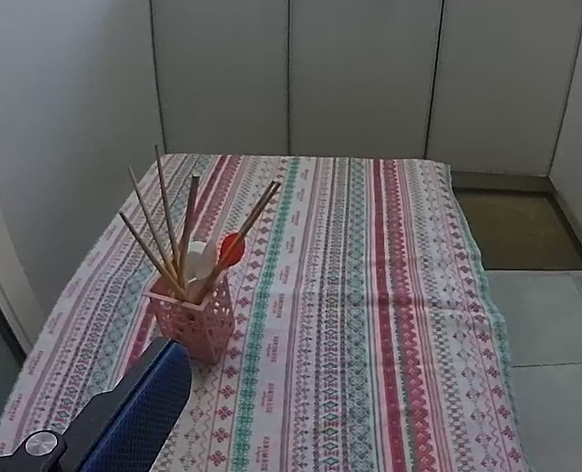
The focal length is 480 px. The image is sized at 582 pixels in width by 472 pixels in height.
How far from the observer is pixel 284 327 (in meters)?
0.607

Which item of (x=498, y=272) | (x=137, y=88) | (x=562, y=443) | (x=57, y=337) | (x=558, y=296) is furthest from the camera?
(x=137, y=88)

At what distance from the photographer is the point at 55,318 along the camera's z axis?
2.027ft

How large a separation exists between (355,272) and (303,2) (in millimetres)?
809

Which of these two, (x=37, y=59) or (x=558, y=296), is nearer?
(x=37, y=59)

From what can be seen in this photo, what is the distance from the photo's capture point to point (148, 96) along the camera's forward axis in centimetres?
131.3

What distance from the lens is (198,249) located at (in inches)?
21.13

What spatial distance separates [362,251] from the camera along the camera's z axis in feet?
2.392

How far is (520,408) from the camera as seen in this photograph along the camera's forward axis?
0.809 meters

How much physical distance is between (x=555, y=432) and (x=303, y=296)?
0.558 meters

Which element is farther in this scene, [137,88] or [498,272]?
[137,88]

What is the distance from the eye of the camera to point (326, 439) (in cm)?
47.7

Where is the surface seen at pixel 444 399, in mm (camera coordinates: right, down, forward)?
(166, 189, 503)

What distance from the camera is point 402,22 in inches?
45.14

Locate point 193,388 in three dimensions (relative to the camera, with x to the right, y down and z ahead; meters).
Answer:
(-0.118, 0.176, 0.535)

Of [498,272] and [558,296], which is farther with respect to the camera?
[498,272]

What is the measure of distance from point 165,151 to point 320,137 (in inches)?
19.64

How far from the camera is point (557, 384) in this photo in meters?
0.841

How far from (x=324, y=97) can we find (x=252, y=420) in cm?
100.6

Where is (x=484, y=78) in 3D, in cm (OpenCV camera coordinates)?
(52.5, -43.8, 120.0)

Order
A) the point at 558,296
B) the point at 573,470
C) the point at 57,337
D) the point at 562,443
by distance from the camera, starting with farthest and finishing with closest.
the point at 558,296, the point at 562,443, the point at 573,470, the point at 57,337

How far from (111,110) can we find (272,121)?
476 millimetres

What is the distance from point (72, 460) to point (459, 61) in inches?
51.72
